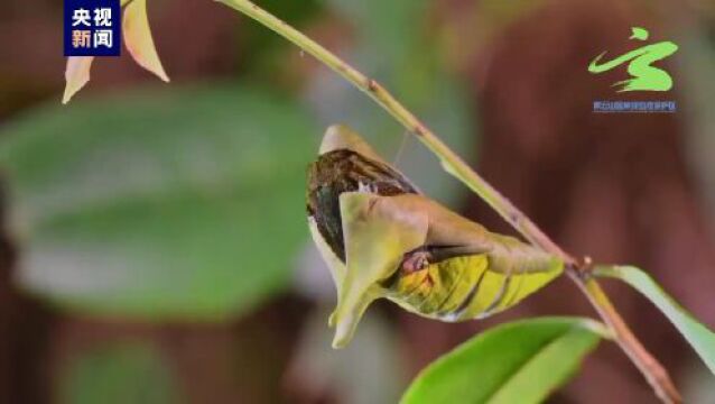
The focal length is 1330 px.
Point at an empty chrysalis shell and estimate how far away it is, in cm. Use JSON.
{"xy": [408, 242], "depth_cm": 17.6}
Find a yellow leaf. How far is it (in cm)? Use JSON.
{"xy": [76, 75], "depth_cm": 21.3}
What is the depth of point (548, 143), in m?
0.210
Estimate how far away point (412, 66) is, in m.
0.207
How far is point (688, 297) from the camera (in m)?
0.198
